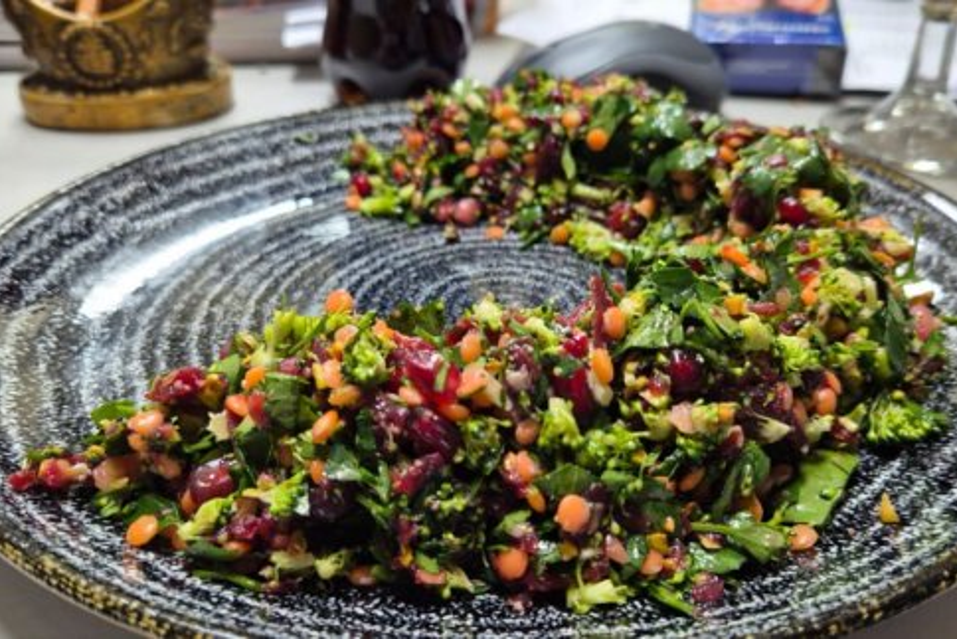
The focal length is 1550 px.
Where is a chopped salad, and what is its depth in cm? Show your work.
Location: (548, 390)
Opposite edges: (18, 485), (912, 272)
Size in pixels = sqrt((912 - 18)**2 + (485 - 272)**2) = 919 px
Physical size ~ 19.6 cm
Depth = focal length * physical size / size in pixels = 1550 * 19.6 / 919 = 33.1 cm
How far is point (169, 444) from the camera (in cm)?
32.5
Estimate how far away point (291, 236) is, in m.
0.47
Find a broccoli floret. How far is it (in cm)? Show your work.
Location: (900, 420)
Opposite edges: (865, 422), (946, 420)
Size in pixels = sqrt((946 - 865)**2 + (422 - 420)**2) = 81 px
Physical size ~ 1.9 cm
Depth = focal length * physical size / size in pixels = 1550 * 1.9 / 81 = 36.4 cm
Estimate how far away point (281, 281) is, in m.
0.44
